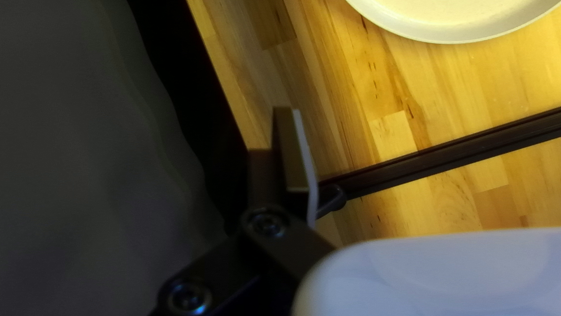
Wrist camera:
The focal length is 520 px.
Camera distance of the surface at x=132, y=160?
53.8 cm
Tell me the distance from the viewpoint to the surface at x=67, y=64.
48.4 cm
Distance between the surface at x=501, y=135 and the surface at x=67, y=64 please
41.8 cm
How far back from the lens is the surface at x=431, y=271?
7.7 cm
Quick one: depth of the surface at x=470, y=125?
49.8 cm
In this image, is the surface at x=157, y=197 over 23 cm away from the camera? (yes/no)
Yes
